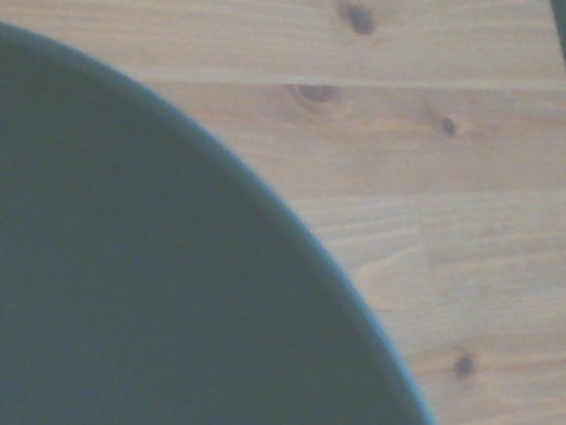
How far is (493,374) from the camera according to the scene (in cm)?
49.8

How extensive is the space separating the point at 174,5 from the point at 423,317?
154 mm

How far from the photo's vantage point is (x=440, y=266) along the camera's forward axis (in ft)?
1.627

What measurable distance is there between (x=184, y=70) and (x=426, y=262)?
12.6 cm

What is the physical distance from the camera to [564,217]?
550mm

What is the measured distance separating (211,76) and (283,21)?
46mm

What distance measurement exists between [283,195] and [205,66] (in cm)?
5.5

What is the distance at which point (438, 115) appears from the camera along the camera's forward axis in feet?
1.703

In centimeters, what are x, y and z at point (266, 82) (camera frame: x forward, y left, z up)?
(46.7, 0.6, 4.9)

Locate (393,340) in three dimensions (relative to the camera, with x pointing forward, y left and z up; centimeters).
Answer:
(47.1, -4.2, -4.9)

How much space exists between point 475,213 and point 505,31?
95mm

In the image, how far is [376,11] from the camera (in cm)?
51.4

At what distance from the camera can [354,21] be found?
0.504m

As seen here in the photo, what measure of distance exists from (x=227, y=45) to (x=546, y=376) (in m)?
0.191

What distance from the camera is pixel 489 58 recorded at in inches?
21.62

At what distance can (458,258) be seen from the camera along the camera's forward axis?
504 mm

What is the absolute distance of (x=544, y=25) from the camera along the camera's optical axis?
580 mm

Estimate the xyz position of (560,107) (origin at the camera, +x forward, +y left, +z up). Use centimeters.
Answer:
(56.9, -12.7, 4.8)
